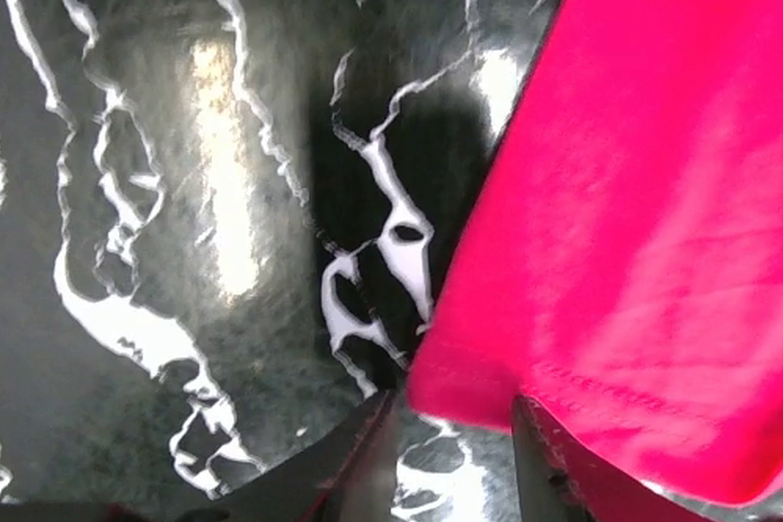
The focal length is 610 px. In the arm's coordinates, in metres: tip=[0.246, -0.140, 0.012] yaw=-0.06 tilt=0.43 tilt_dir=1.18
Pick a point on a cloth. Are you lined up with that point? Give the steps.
Cloth: at (708, 259)
Going straight down, the gripper lands at: (452, 402)
Gap right in the image ≈ 0.059 m
Gap up in the image ≈ 0.037 m
Image right, in the arm's axes = (cos(yaw), sin(yaw)) = (cos(-0.06), sin(-0.06)) = (0.998, -0.060)
Image up, in the arm's axes = (-sin(yaw), cos(yaw)) = (0.060, 0.998)
Move = gap right * image right + gap up * image up = 0.059 * (0.998, -0.060) + 0.037 * (0.060, 0.998) = (0.061, 0.033) m
Goal = tip + move = (0.246, -0.140) + (0.061, 0.033) = (0.307, -0.107) m
Distance to move = sqrt(0.061^2 + 0.033^2) = 0.069 m
Lined up (within 0.02 m)? 0.069 >= 0.02, so no
